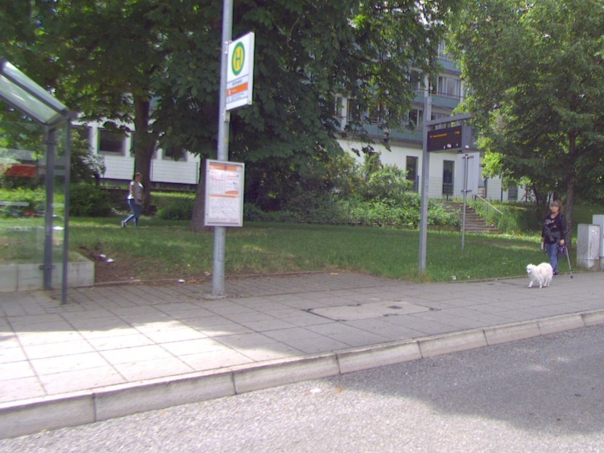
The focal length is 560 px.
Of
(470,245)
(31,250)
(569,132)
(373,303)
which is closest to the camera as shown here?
(373,303)

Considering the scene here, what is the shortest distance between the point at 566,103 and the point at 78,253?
485 inches

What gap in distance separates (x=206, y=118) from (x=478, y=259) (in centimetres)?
718

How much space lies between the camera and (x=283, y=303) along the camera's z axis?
24.2 ft

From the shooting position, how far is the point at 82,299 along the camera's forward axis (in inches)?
303

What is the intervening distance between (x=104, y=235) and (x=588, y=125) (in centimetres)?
1229

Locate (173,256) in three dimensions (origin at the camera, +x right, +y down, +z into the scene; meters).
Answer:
(-2.31, 0.53, 10.58)

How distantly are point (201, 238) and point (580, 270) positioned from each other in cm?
858

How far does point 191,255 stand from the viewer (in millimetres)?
10773

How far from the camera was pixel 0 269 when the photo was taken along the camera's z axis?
8.37 metres

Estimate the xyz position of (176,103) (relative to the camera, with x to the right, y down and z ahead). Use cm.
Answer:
(-289, -278, 1349)

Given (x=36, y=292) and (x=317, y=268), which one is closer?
(x=36, y=292)

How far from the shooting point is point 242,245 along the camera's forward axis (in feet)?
40.0

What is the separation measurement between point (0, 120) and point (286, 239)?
6134 mm

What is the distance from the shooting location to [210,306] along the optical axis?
7118 millimetres

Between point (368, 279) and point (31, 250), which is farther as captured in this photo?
point (368, 279)

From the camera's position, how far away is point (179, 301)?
7.54m

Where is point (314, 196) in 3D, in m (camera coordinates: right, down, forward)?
(0.60, -1.32, 25.80)

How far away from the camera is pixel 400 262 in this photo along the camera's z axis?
37.4 feet

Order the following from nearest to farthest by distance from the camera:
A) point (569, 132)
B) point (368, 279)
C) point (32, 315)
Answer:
point (32, 315)
point (368, 279)
point (569, 132)

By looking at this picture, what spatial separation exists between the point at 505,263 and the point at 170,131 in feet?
26.3

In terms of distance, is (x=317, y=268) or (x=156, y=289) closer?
(x=156, y=289)

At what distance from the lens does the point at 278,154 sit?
1318 cm
